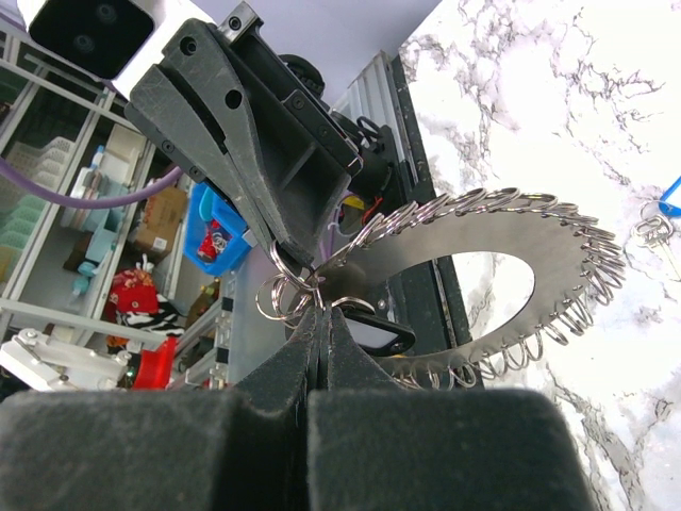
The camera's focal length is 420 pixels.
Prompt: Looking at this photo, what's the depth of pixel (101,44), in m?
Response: 0.194m

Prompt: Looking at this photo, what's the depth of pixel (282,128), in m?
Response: 0.200m

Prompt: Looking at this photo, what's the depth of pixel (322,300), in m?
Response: 0.165m

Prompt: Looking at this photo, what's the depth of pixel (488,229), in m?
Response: 0.163m

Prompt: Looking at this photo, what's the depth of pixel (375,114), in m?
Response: 0.685m

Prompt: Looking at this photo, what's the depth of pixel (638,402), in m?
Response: 0.276m

